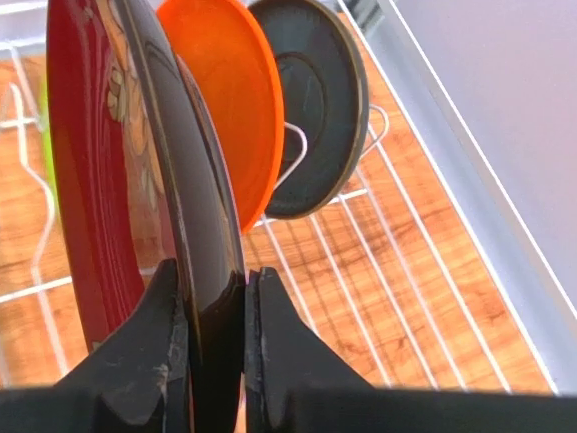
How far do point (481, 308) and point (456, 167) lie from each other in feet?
0.439

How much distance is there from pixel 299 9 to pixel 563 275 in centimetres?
29.3

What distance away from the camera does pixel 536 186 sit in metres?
0.515

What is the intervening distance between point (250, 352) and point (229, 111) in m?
0.272

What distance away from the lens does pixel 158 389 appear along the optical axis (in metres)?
0.078

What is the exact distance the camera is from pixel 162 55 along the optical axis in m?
0.123

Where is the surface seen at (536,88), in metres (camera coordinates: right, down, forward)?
(0.182, -0.095, 0.494)

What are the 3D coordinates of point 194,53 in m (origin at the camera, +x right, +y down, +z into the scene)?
(-0.056, -0.096, 0.376)

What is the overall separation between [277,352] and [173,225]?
0.034 meters

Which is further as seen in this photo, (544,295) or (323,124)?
(544,295)

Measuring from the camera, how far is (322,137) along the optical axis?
0.385 metres

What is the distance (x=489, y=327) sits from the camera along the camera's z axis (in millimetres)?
492

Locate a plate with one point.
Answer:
(111, 151)

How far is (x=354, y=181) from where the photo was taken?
497 millimetres

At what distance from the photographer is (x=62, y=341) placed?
1.195 feet

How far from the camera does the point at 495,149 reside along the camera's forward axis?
1.767 ft

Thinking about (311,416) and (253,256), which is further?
(253,256)

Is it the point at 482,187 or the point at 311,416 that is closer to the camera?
the point at 311,416
